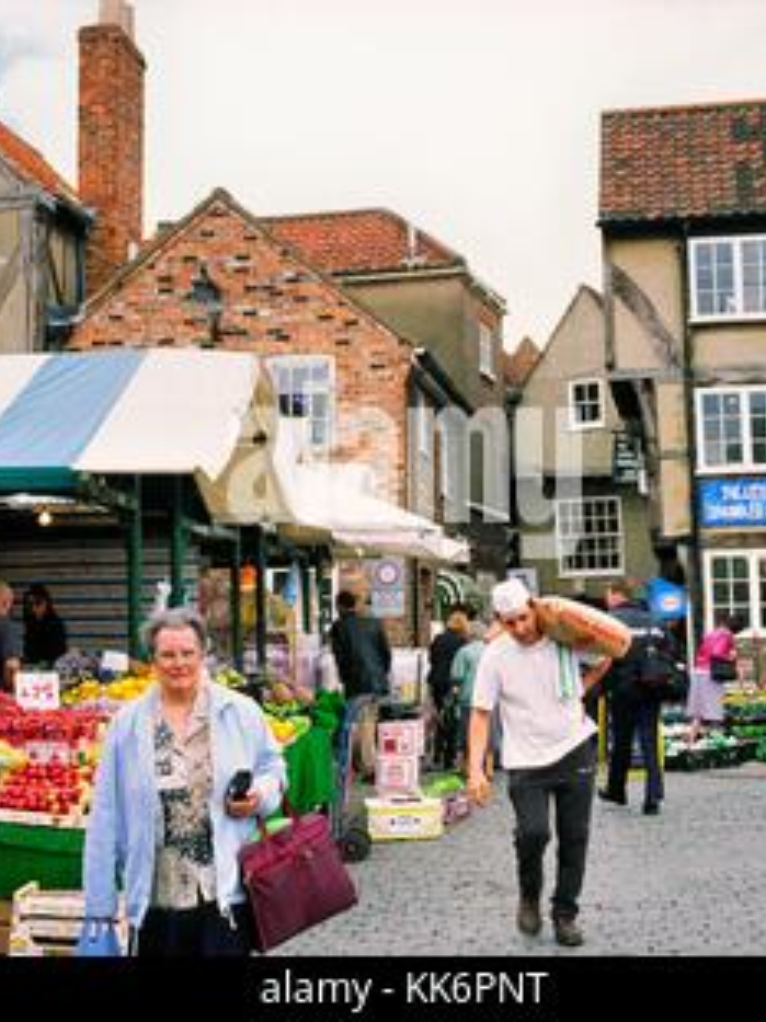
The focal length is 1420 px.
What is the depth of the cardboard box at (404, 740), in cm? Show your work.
Edge pixels: (378, 737), (425, 737)
Actual size: about 35.8 cm
Size in the image = 425 - 378 = 47 px
Depth = focal length * actual size / size in the image = 1420 * 35.8 / 47 = 1081.6 cm
